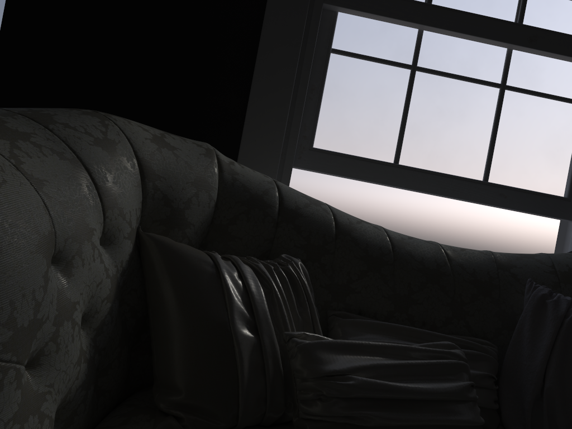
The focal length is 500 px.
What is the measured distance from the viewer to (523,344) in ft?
4.83

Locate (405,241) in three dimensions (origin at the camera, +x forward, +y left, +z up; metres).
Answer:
(1.72, -0.41, -0.06)

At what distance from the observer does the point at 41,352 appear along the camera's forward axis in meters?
0.78

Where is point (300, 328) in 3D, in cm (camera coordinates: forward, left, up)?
(130, -4, -27)

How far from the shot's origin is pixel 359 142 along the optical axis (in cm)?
226

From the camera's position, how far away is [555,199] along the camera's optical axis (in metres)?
2.29

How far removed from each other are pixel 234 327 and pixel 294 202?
2.00ft

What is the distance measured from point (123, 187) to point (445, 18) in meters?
1.72

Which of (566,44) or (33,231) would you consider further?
(566,44)

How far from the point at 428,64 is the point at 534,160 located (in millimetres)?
666

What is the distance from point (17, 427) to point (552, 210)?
229cm

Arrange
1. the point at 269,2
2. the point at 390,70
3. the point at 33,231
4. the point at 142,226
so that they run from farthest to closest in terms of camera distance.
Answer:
the point at 390,70 → the point at 269,2 → the point at 142,226 → the point at 33,231

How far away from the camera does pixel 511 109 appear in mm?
2300

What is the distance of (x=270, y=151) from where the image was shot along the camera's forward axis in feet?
6.96

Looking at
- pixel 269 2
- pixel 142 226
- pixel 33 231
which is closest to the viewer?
pixel 33 231

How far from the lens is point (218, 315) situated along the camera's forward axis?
3.69ft

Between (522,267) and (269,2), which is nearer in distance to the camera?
(522,267)

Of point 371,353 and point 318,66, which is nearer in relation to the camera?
point 371,353

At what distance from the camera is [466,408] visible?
1.18 metres

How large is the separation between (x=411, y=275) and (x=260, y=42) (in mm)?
1186

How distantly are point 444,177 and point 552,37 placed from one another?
0.79 metres

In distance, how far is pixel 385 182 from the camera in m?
2.24

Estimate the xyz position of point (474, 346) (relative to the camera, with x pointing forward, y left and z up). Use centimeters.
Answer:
(148, -56, -37)
